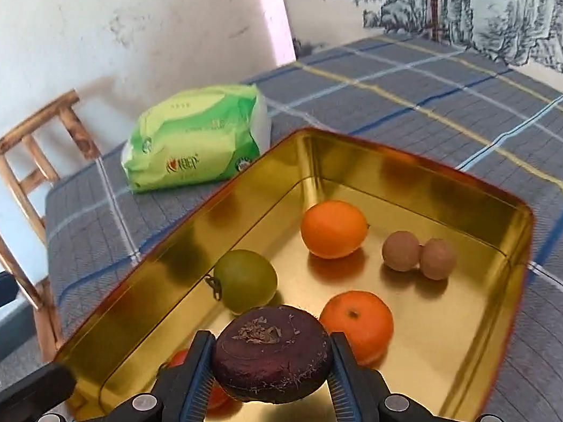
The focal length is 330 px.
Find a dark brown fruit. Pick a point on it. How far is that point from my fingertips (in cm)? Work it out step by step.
Where the fingertips would meet: at (270, 344), depth ≈ 12.9 cm
Dark brown fruit: at (271, 355), depth ≈ 10.0 cm
Forward = object depth - fingertip depth = 10.0 - 12.9 = -2.9 cm
Right of the fingertips ≈ 0.0 cm
Down from the fingertips ≈ -0.4 cm
Straight-line distance = √(forward² + right² + down²) = √((-2.9)² + 0.0² + (-0.4)²) = 2.9 cm
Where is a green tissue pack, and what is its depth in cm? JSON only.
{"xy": [200, 136], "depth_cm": 25.9}
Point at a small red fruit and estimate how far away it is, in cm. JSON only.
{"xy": [218, 401], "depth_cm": 15.9}
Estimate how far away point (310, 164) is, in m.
0.251
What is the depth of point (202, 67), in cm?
87.8
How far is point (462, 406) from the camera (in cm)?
13.2
